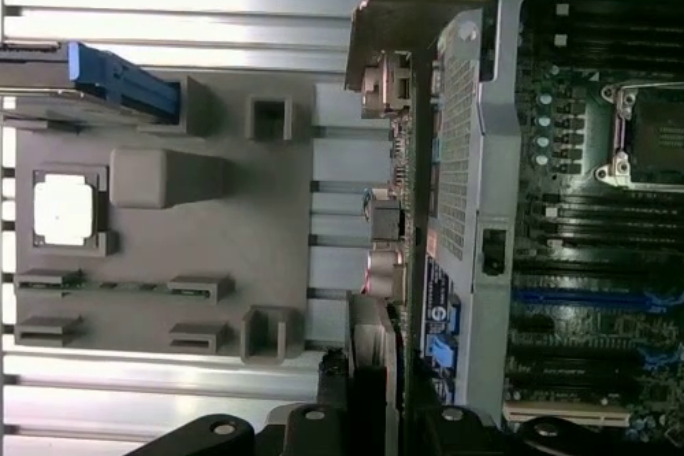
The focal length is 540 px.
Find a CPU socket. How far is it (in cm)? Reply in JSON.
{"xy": [671, 128], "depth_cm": 36.9}
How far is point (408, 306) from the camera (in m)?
0.137
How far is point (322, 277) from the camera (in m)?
0.403
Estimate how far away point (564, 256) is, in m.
0.376
